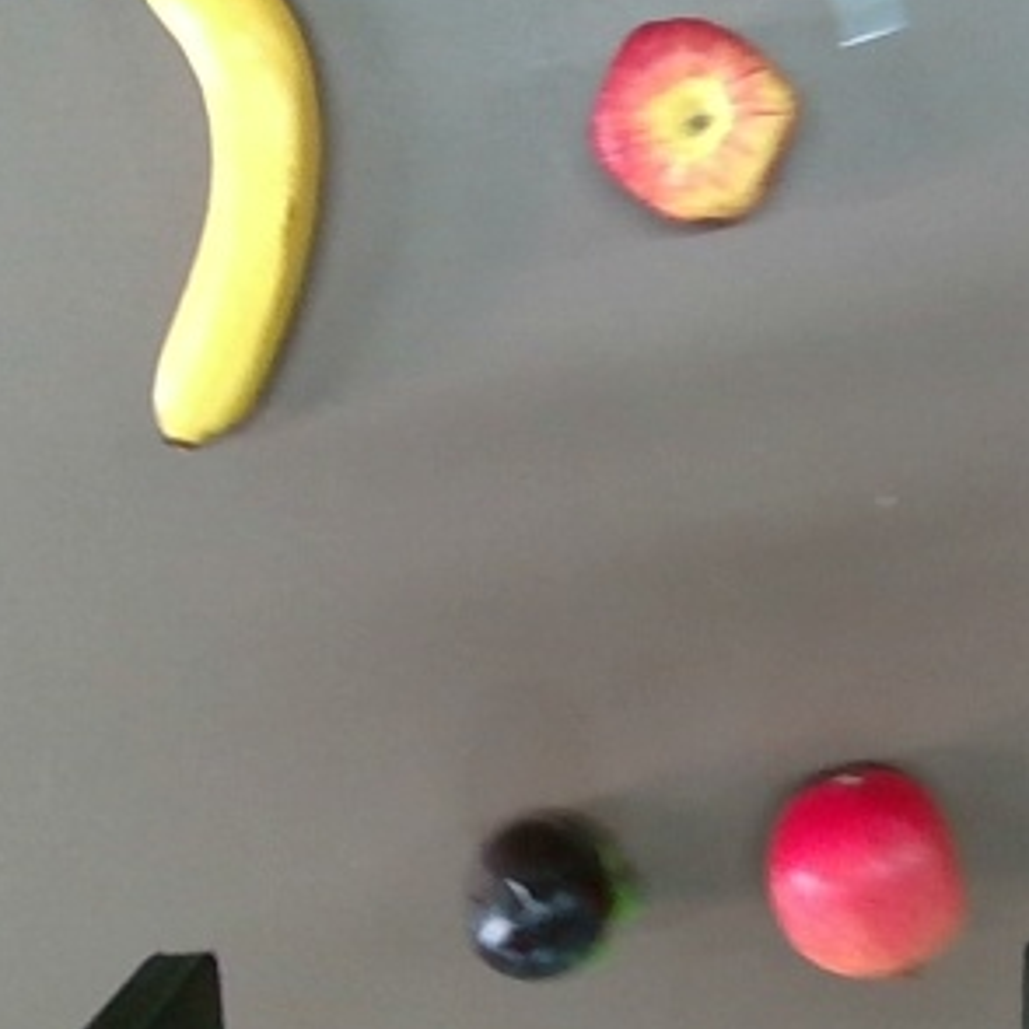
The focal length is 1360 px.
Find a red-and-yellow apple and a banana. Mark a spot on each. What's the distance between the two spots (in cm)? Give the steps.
Red-and-yellow apple: at (694, 110), depth ≈ 44.5 cm
Banana: at (229, 15), depth ≈ 47.1 cm
Offset across the image ≈ 16.8 cm
Depth offset = 47.1 - 44.5 = 2.6 cm
Total distance = sqrt(offset across the image^2 + depth offset^2) = sqrt(16.8^2 + 2.6^2) = 17.0 cm
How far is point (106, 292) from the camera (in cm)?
51.9
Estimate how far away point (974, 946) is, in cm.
59.2
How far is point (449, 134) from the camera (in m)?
0.51
